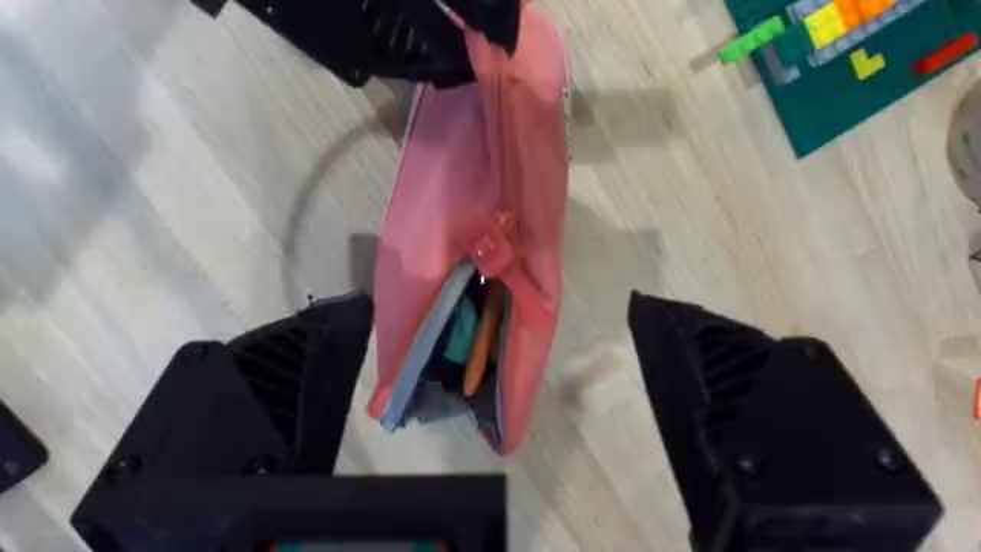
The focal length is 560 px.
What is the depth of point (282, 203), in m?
0.33
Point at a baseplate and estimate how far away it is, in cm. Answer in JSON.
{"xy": [825, 101], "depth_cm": 33.1}
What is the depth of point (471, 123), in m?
0.25
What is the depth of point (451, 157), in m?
0.25
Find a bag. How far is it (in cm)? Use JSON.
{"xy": [468, 269], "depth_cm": 25.0}
